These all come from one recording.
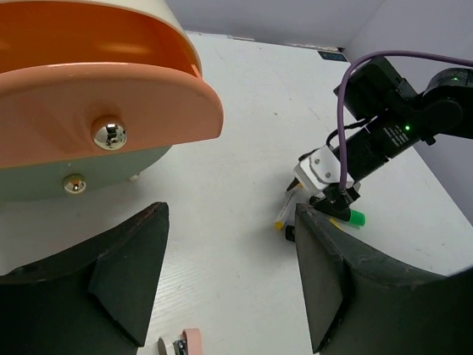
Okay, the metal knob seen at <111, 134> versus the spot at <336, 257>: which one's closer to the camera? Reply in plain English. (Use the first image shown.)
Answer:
Out of the metal knob seen at <111, 134> and the spot at <336, 257>, closest to the camera is the spot at <336, 257>.
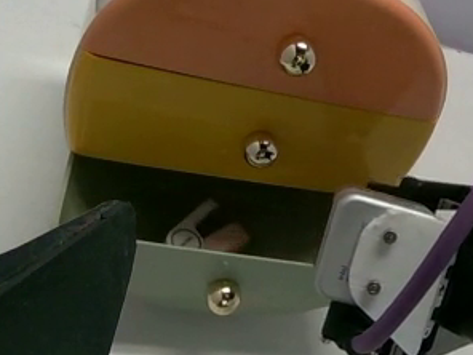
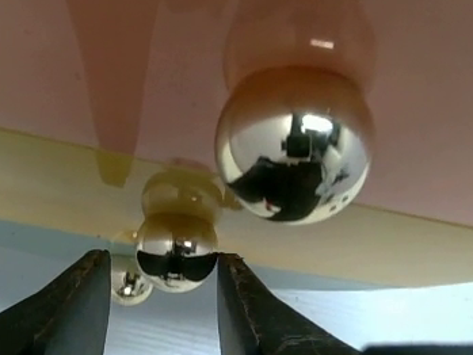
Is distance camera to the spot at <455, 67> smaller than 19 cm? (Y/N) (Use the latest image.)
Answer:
Y
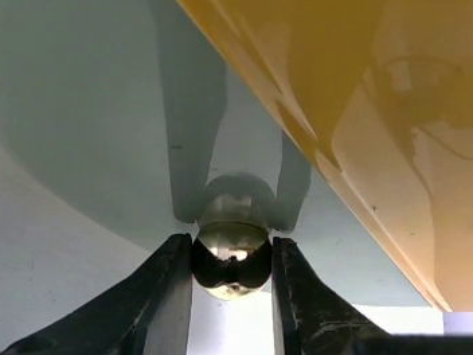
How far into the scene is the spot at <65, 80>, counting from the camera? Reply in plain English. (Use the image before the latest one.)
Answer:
The spot at <65, 80> appears at a camera distance of 9.0 cm.
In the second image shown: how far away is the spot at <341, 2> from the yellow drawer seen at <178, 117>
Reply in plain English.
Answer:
Going straight from the yellow drawer seen at <178, 117> to the spot at <341, 2> covers 11.6 cm.
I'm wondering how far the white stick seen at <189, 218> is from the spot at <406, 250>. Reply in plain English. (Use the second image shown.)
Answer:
The white stick seen at <189, 218> lies at a distance from the spot at <406, 250> of about 22.7 cm.
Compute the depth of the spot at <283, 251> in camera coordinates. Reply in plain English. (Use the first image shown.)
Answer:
The spot at <283, 251> has a depth from the camera of 48.3 cm.
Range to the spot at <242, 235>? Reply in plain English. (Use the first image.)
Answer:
Seen from the camera, the spot at <242, 235> lies at a depth of 46.9 cm.
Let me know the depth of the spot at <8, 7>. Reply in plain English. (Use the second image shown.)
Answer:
From the lens, the spot at <8, 7> is about 61.7 cm away.
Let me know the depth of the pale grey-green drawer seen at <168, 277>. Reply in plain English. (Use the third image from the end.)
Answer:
Seen from the camera, the pale grey-green drawer seen at <168, 277> lies at a depth of 40.2 cm.
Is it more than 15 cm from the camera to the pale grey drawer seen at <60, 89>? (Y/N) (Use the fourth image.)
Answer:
N
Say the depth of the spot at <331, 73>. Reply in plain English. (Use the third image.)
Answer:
The spot at <331, 73> lies at roughly 8.0 cm from the camera.
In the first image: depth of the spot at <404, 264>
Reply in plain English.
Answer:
The camera sees the spot at <404, 264> at a depth of 8.0 cm.
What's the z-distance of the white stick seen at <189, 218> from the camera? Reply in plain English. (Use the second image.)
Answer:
The distance between the lens and the white stick seen at <189, 218> is 43.5 cm.
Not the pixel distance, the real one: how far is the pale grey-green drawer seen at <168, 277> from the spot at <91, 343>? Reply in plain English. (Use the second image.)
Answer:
The distance of the pale grey-green drawer seen at <168, 277> from the spot at <91, 343> is about 27.3 cm.
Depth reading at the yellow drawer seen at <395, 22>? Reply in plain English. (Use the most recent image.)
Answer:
Seen from the camera, the yellow drawer seen at <395, 22> lies at a depth of 7.2 cm.
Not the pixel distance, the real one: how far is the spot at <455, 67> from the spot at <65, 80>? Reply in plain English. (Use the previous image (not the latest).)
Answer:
The estimated distance from the spot at <65, 80> to the spot at <455, 67> is 6.1 cm.
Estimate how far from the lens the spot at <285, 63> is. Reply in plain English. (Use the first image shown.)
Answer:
The distance between the lens and the spot at <285, 63> is 77.8 cm.
